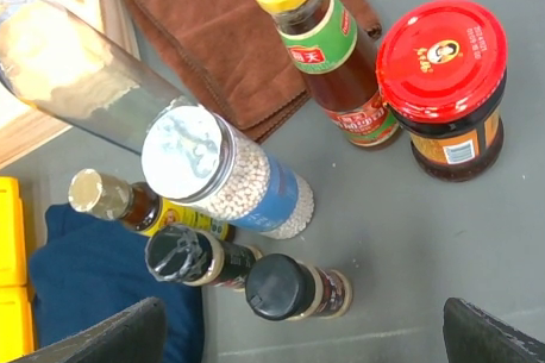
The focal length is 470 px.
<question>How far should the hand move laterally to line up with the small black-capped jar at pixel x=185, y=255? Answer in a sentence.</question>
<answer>I'd say 82 millimetres left.</answer>
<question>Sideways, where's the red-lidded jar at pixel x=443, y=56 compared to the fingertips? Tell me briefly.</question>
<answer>70 millimetres right, approximately.</answer>
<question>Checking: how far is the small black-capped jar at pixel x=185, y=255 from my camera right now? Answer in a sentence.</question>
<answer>Its depth is about 310 millimetres.</answer>
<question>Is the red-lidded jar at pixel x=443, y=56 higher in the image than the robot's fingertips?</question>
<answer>Yes.</answer>
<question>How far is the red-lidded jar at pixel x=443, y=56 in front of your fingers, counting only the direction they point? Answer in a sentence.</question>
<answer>The red-lidded jar at pixel x=443, y=56 is 145 millimetres ahead.</answer>
